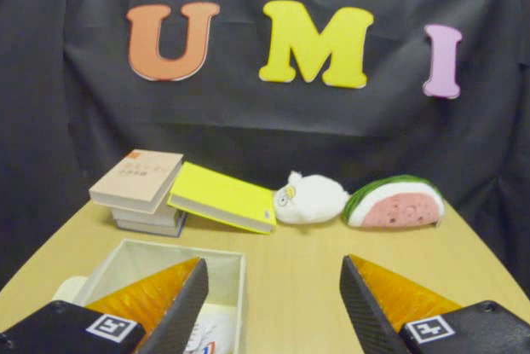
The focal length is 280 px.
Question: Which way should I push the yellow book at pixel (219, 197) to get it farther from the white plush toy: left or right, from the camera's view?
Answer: Left

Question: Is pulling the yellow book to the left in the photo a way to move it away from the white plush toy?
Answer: Yes

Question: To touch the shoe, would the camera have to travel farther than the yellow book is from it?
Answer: No

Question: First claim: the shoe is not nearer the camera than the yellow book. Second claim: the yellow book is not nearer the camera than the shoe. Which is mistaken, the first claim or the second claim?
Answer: The first claim

